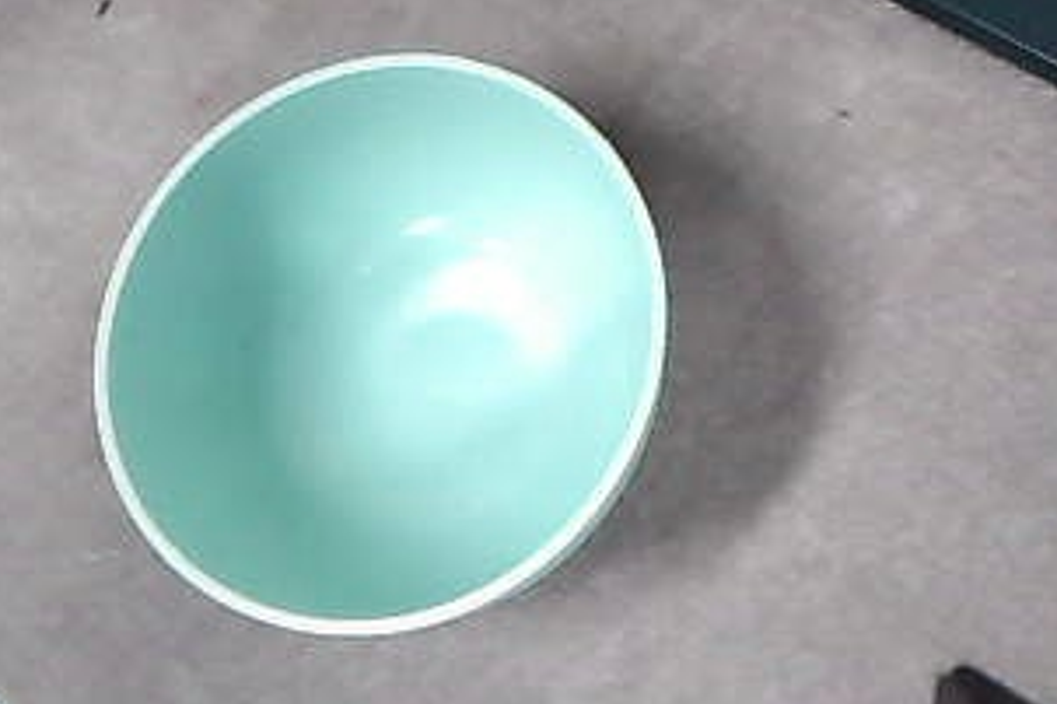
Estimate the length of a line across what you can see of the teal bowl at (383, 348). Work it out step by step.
Actual size ≈ 11.9 cm
Opposite edges: (381, 57), (381, 632)
Apparent size = 632 − 57 = 575 px
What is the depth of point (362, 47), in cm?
39.3
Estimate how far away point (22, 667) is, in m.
0.373
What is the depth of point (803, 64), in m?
0.357
